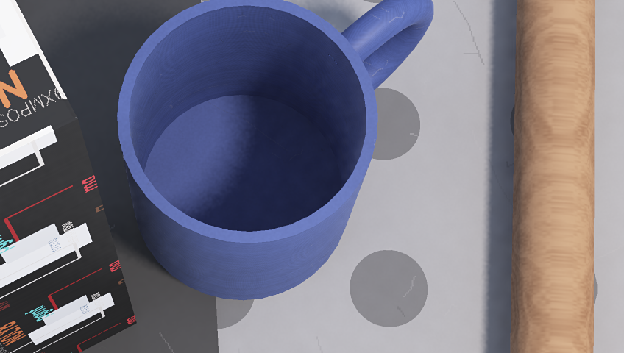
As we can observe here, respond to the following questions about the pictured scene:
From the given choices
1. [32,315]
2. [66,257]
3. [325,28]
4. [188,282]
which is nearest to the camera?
[66,257]

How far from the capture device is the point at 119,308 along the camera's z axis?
1.336ft

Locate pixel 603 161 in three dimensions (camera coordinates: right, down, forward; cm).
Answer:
(9.3, -0.5, 46.6)

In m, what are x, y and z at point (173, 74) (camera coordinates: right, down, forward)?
(-0.040, -0.029, 0.416)

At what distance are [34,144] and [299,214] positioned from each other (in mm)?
208

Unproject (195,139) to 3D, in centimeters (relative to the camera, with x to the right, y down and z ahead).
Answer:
(-3.6, -1.2, 45.4)

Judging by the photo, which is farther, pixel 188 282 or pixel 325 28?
pixel 188 282

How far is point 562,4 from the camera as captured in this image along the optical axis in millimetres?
452

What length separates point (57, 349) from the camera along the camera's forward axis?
415mm

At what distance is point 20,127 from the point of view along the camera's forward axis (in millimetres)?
244

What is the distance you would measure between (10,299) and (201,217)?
0.389 ft

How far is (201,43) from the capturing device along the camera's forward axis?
1.333 feet

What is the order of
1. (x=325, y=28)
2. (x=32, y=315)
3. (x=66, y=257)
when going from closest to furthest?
(x=66, y=257) < (x=32, y=315) < (x=325, y=28)

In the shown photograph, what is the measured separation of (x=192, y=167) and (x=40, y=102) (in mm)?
206

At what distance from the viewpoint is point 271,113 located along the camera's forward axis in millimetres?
458

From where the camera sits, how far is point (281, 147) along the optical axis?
45.5 cm

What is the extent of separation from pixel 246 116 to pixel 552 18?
0.327 feet

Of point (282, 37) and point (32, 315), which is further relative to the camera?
point (282, 37)

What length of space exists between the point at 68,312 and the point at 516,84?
0.16 meters

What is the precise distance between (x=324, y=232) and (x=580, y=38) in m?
0.11

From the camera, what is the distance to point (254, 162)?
453mm

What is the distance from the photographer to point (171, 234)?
0.39 meters
